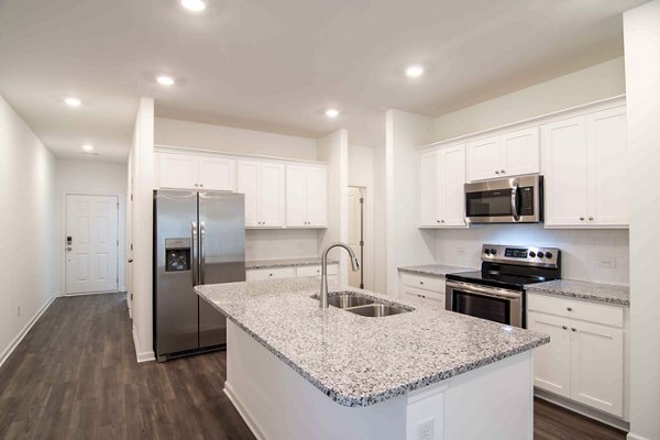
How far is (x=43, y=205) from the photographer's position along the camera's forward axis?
566 cm

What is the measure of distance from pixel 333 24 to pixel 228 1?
67 cm

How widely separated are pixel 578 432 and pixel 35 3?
4260 millimetres

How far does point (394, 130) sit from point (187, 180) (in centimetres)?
239

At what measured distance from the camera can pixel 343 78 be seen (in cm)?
325

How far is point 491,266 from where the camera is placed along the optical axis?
3.66 m

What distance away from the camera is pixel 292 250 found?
203 inches

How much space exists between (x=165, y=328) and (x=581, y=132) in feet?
13.5

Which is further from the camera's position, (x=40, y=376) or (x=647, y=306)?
(x=40, y=376)

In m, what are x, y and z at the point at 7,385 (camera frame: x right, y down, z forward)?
(-2.74, 1.40, 3.10)

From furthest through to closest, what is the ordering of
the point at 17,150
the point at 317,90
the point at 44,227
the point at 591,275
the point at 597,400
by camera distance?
the point at 44,227 → the point at 17,150 → the point at 317,90 → the point at 591,275 → the point at 597,400

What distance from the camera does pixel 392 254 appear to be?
404 cm

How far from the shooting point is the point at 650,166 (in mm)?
2129

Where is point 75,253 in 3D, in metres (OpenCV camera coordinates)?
(-4.87, 0.64, 6.98)

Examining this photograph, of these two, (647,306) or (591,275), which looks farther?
(591,275)

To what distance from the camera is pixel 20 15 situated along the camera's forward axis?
88.7 inches

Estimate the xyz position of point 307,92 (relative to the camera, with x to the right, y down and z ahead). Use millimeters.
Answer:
(-221, -1246, 3582)

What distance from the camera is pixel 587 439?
2295 mm

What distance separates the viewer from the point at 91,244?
7117 millimetres

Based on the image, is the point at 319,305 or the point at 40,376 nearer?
the point at 319,305

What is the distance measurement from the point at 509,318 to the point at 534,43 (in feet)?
6.84

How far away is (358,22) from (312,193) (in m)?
2.82

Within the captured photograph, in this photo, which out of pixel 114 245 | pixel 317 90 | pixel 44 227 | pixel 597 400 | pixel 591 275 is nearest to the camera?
pixel 597 400
